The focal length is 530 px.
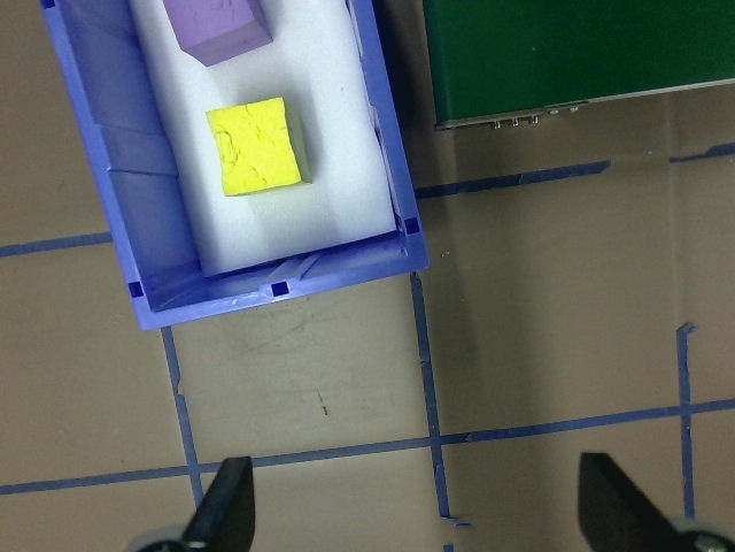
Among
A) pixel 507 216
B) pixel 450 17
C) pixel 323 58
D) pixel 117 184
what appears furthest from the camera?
pixel 507 216

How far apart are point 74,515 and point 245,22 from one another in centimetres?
50.5

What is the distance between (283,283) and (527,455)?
0.315 m

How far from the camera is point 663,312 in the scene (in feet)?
1.597

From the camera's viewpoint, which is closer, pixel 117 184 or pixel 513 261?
pixel 117 184

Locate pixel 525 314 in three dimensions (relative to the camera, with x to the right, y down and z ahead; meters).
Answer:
(0.142, 0.035, 0.491)

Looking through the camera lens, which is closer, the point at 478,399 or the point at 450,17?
the point at 450,17

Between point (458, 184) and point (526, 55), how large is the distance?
0.397 feet

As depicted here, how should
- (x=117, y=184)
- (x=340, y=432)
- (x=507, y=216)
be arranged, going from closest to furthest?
(x=117, y=184) → (x=507, y=216) → (x=340, y=432)

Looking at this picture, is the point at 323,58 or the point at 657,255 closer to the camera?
the point at 323,58

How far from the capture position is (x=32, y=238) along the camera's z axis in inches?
19.40

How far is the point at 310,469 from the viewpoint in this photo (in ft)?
1.723

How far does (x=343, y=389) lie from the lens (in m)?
0.509

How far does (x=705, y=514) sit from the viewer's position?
52.1cm

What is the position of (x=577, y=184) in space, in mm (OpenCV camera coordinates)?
(181, -81, 469)

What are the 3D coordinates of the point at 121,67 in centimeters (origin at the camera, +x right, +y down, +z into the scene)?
(-18.4, -15.3, 38.9)

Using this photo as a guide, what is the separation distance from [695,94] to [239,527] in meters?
0.498

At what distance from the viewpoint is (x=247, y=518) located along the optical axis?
5.33 inches

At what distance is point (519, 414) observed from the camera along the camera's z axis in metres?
0.508

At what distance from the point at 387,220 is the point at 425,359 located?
14.2 centimetres

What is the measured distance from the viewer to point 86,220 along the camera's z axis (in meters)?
0.488

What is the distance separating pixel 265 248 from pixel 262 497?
26.0cm

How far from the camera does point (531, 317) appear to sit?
0.492m
